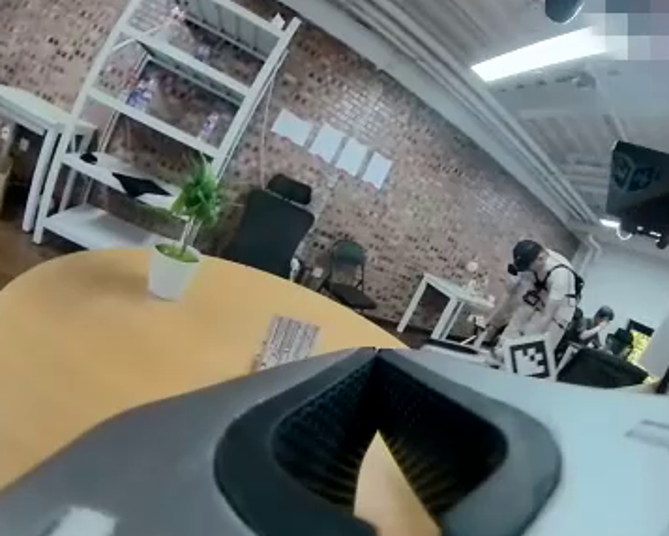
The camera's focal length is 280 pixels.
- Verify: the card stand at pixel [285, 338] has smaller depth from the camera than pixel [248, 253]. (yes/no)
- yes
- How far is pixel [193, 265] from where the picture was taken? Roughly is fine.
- 57 centimeters
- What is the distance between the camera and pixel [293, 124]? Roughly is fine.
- 219 centimeters
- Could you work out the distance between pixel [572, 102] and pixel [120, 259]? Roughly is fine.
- 307 centimeters
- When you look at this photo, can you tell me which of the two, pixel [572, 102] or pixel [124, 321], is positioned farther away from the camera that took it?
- pixel [572, 102]
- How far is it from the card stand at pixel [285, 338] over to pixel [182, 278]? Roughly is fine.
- 26 centimeters
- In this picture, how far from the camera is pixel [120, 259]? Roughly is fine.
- 61 centimeters
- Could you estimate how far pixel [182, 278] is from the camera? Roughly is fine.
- 57 centimeters
